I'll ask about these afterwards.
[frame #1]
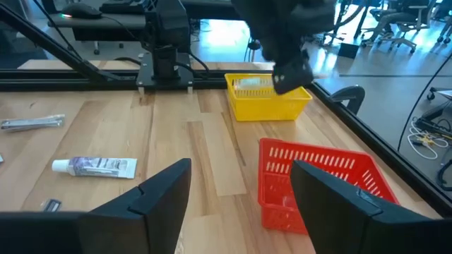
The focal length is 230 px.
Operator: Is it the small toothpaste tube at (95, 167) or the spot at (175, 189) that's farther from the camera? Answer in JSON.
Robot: {"answer": "small toothpaste tube at (95, 167)"}
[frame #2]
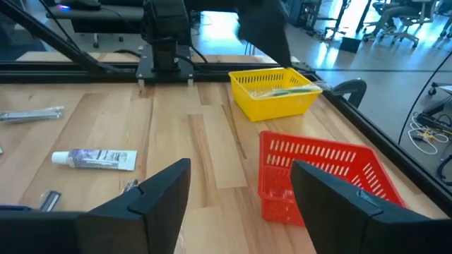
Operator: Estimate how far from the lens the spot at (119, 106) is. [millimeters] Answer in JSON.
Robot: {"answer_mm": 430}
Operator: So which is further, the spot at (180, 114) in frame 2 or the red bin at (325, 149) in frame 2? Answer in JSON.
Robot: {"answer": "spot at (180, 114) in frame 2"}
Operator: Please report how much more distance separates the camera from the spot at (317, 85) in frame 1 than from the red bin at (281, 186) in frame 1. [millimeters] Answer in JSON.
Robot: {"answer_mm": 264}
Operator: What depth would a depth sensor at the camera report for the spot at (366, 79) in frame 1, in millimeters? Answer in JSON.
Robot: {"answer_mm": 2993}
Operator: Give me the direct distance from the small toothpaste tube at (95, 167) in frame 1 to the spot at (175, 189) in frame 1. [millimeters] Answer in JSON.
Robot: {"answer_mm": 273}
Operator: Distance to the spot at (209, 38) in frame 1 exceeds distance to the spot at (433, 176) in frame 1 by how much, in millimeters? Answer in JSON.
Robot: {"answer_mm": 1902}
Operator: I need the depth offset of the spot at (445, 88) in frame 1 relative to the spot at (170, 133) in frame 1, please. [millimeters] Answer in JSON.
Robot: {"answer_mm": 2404}
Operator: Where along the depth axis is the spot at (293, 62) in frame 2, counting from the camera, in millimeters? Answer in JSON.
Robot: {"answer_mm": 629}
